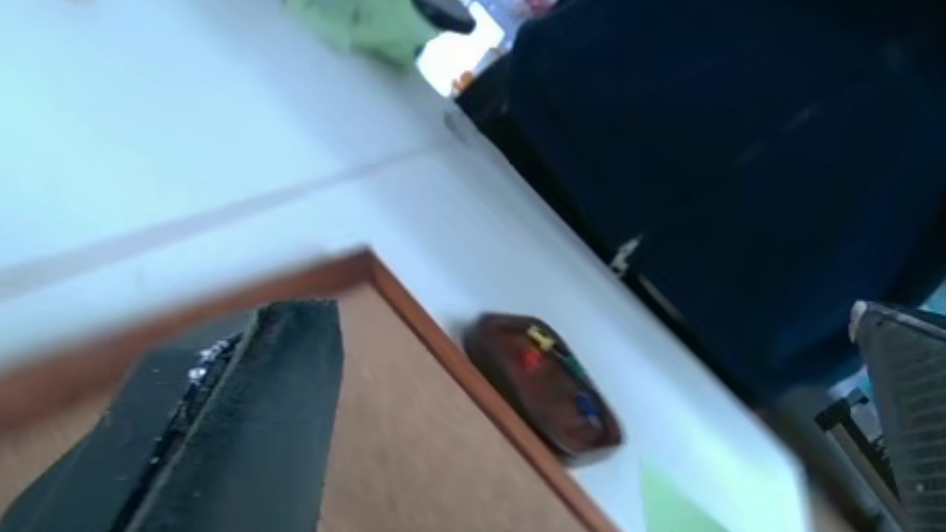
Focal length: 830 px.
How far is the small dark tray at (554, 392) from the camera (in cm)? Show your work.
True span ≈ 9.5 cm
Edge pixels: (484, 313), (605, 450)
Span in the image = sqrt((605 - 484)^2 + (450 - 313)^2) = 183 px
Depth = focal length * true span / span in the image = 830 * 9.5 / 183 = 43.1 cm
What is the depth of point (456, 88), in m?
0.80
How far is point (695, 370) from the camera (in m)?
0.78
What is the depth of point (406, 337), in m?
0.36
